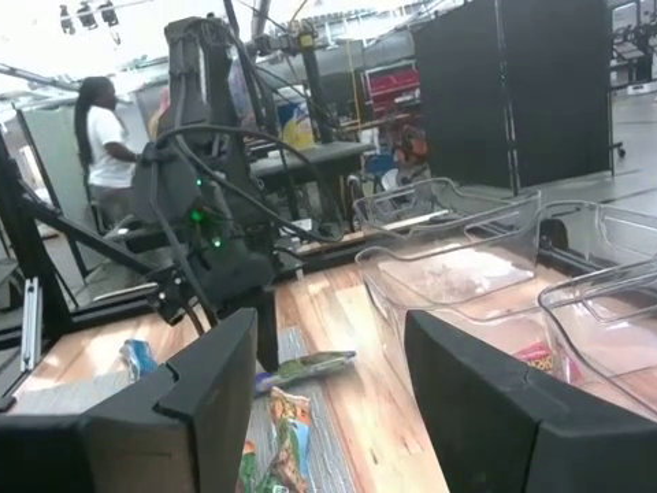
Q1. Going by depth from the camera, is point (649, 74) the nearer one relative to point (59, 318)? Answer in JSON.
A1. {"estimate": false}

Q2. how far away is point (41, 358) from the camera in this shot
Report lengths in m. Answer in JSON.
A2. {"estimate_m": 0.64}

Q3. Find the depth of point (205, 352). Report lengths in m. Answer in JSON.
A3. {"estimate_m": 0.08}

